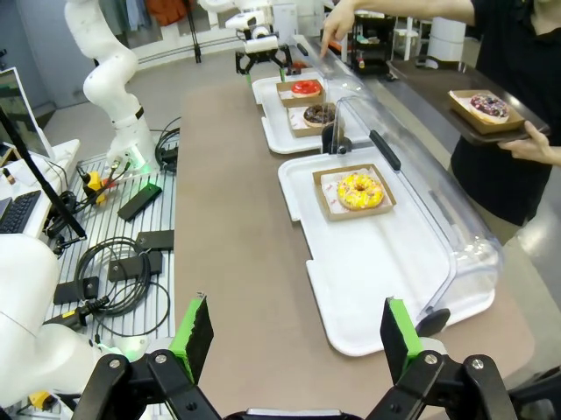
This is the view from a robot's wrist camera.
### how far away is the red donut at pixel [307, 87] from the camera in this shot
I need it in cm.
Depth: 95.6 cm.

### Where along the depth axis is the point at [372, 38], counting from the camera? I need it in cm.
That's 293.7 cm.

### Can you tell how far the point at [323, 170] is from the camera? I need it in cm.
Maybe 67.8 cm.

### Which is the more distant of the point at [530, 299] and the point at [160, 54]?
The point at [160, 54], by depth.

### Roughly how far is the point at [346, 340] from the red donut at pixel [307, 87] in the actual scene? I need it in cm.
Roughly 79.1 cm in a straight line.

